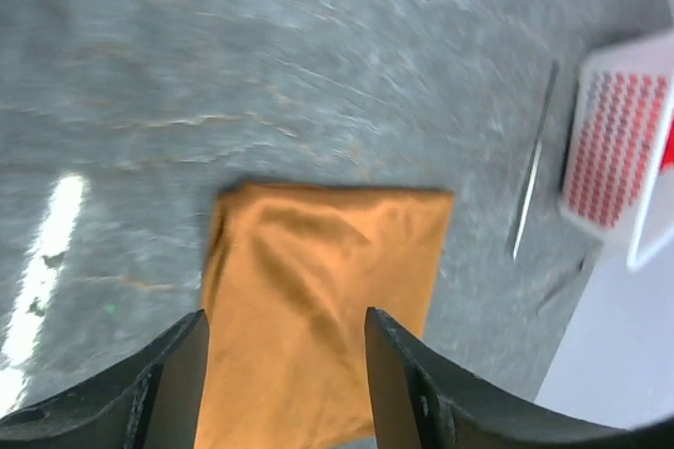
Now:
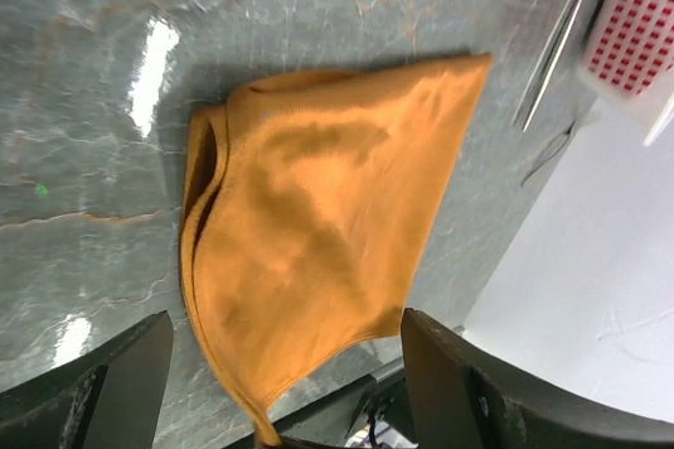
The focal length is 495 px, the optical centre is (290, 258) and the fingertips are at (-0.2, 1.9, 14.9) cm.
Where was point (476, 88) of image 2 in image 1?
[444, 217]
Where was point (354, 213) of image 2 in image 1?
[345, 300]
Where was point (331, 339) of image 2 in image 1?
[336, 425]
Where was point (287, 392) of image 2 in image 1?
out of view
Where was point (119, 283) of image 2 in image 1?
[143, 331]
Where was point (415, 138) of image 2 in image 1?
[394, 247]
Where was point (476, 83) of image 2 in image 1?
[443, 213]
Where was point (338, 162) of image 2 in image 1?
[322, 249]
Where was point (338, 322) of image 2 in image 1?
[342, 408]
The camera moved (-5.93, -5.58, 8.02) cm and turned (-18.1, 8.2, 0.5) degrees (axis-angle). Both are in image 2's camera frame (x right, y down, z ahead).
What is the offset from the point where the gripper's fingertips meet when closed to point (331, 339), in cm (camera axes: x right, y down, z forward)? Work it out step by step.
Same point in image 1: (336, 425)
Lens distortion: small
Corrected for the turn = (336, 425) rotated by (18.1, -8.2, -0.5) degrees = (265, 262)
Disparity in y = 262 - 339 = -77 px
Pixels from centre = 262 - 258 = 4 px
Depth = (focal length * move down - pixels from centre * move ahead) / disparity = (495 * (-5.58) - 4 * 8.02) / (-77) = (-2762.1 - 32.08) / (-77) = -2794.18 / (-77) = 36.3 cm
Right of the camera = (x - centre x) * depth / focal length = (331 - 290) * 36.3 / 495 = 3.0 cm
Down from the camera = (y - centre y) * depth / focal length = (339 - 258) * 36.3 / 495 = 5.9 cm
From the fingertips = (right, down, depth) - fingertips = (3.0, 5.9, 36.3) - (-0.2, 1.9, 14.9) = (3.2, 4.0, 21.4) cm
Between the fingers? no
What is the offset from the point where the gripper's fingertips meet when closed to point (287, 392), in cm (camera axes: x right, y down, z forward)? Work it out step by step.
Same point in image 1: out of view, so can't triangulate
Depth ≈ 39.7 cm
Right of the camera = (x - centre x) * depth / focal length = (287 - 290) * 39.7 / 495 = -0.2 cm
Down from the camera = (y - centre y) * depth / focal length = (392 - 258) * 39.7 / 495 = 10.7 cm
From the fingertips = (right, down, depth) - fingertips = (-0.2, 10.7, 39.7) - (-0.2, 1.9, 14.9) = (0.0, 8.8, 24.8) cm
Between the fingers? no
